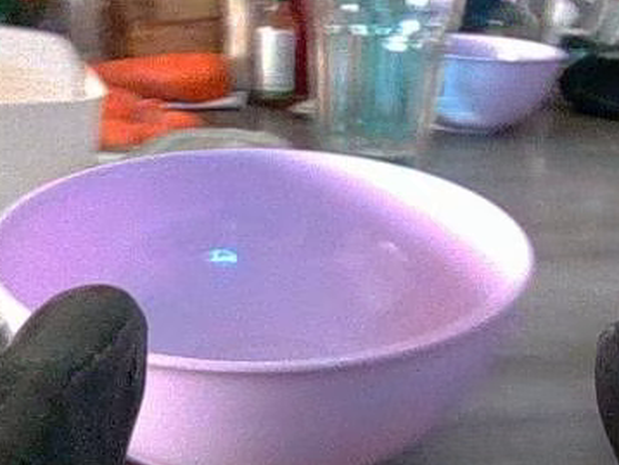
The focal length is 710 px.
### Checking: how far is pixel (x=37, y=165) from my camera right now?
28.5 cm

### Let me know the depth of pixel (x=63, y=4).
59.9 cm

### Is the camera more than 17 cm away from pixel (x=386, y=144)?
yep

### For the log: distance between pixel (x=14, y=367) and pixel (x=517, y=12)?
62.1 cm

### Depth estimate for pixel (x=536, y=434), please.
21.0 cm

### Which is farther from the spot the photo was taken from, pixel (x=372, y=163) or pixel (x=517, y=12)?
pixel (x=517, y=12)

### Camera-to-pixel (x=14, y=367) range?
7.4 cm

